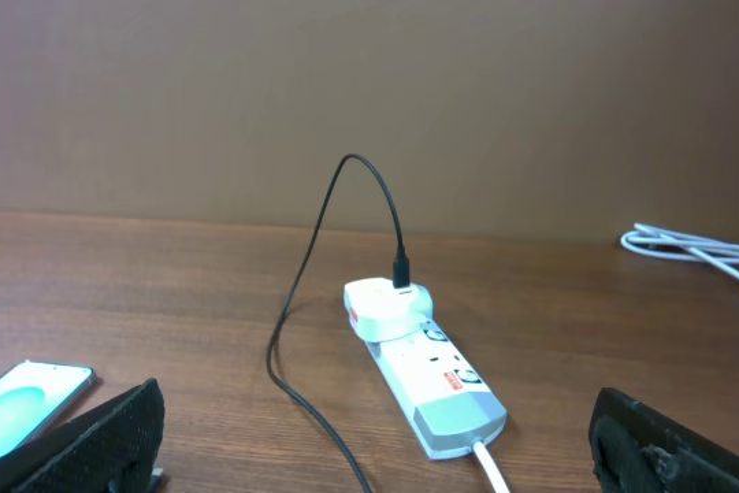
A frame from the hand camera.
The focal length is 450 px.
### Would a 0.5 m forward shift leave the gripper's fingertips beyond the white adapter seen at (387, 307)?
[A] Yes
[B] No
A

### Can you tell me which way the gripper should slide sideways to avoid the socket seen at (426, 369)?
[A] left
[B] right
A

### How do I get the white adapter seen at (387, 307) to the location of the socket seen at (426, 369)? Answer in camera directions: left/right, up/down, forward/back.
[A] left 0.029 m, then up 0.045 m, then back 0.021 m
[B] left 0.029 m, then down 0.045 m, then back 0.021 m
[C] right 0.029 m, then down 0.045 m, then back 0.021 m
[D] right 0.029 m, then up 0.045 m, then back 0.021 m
C

